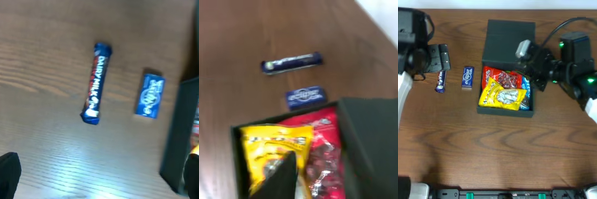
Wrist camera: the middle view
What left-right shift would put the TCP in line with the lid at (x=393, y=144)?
right: 140 millimetres
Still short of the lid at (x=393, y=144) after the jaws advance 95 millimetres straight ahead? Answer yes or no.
yes
